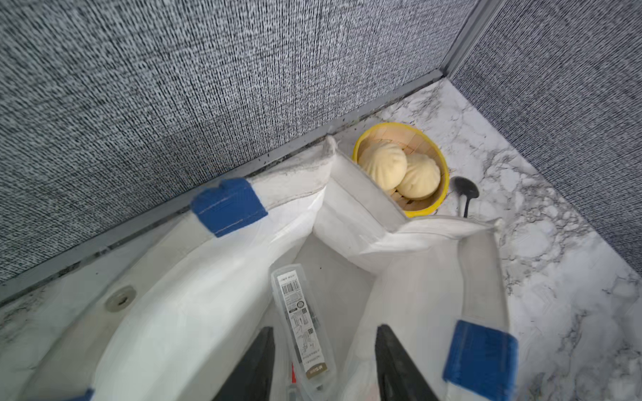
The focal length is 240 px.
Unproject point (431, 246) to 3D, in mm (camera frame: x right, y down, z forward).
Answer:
(94, 37, 204)

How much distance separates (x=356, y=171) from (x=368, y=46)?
0.340 m

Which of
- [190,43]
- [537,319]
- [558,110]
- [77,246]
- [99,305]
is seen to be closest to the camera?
[99,305]

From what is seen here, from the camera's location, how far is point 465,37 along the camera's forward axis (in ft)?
1.790

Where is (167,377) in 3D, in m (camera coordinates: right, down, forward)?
(-0.127, 0.138, 0.198)

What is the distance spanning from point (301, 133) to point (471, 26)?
43.7 cm

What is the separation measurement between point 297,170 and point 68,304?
360 mm

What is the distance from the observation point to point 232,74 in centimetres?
30.0

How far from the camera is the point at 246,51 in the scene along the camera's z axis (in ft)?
0.946

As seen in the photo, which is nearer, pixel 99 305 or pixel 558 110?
pixel 99 305

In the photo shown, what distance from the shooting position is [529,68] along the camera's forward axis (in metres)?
0.502

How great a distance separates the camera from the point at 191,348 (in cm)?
22.5

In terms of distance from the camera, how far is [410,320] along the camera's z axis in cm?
19.9

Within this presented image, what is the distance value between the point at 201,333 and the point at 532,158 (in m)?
0.738

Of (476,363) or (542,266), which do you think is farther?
(542,266)

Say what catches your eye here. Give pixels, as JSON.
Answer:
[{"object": "clear compass set case", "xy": [302, 332]}]

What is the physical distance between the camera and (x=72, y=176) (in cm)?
27.7

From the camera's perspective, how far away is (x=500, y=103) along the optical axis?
0.574 m
